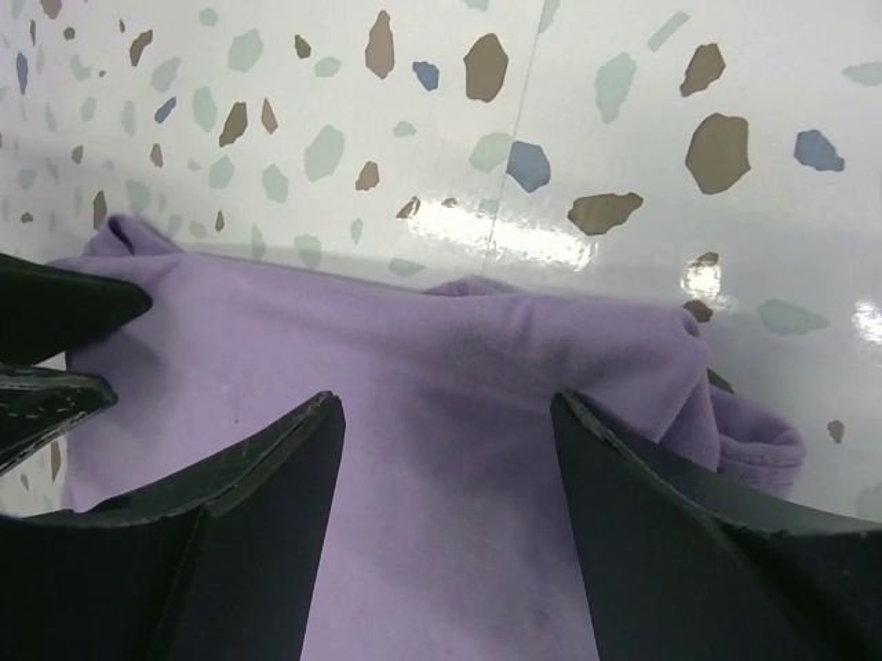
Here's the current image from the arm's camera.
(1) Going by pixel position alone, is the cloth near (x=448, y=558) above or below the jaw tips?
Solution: below
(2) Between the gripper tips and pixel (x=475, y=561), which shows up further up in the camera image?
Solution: the gripper tips
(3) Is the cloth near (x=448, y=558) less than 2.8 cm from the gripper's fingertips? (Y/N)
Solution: N
